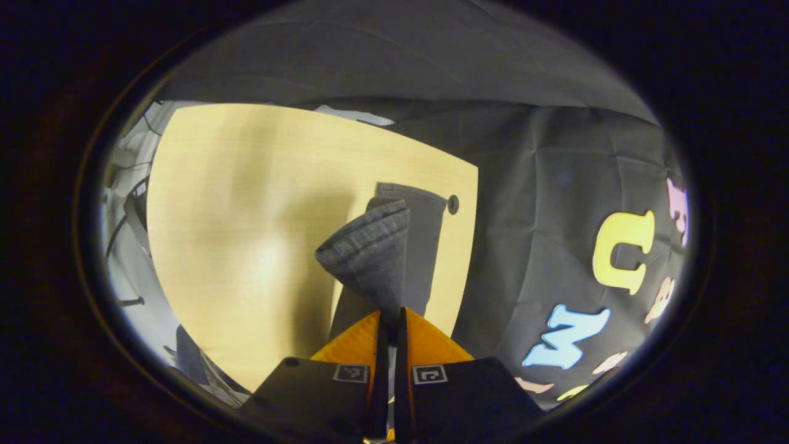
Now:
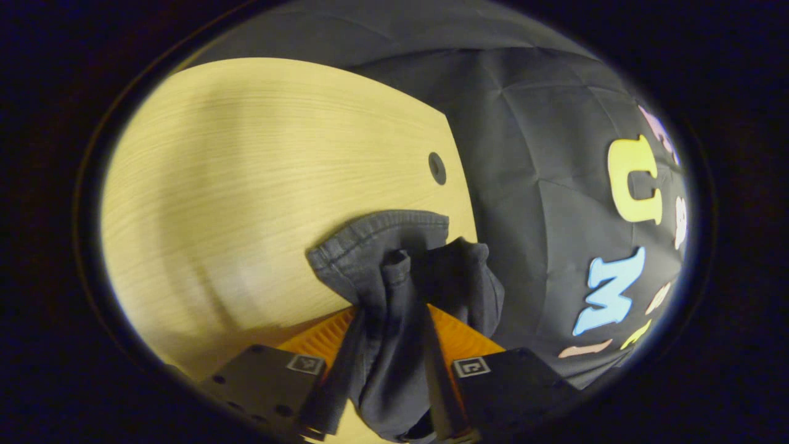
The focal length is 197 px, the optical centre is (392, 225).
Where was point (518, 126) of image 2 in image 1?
[534, 186]
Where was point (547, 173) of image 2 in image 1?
[544, 227]
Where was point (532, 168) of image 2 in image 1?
[532, 221]
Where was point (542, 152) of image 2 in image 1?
[545, 209]
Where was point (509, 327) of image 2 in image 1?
[475, 340]
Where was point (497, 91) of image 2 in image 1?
[531, 151]
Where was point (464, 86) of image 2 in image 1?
[507, 143]
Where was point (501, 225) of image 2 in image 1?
[494, 255]
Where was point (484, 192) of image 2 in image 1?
[490, 228]
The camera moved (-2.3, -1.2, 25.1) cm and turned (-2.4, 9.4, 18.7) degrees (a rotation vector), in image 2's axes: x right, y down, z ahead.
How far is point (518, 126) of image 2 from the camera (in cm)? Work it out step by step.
Same point in image 1: (534, 186)
Lens distortion: too large to triangulate
Depth by eye ≈ 46.7 cm
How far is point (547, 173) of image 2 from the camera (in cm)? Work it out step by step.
Same point in image 1: (544, 227)
Lens distortion: too large to triangulate
Depth by eye ≈ 45.1 cm
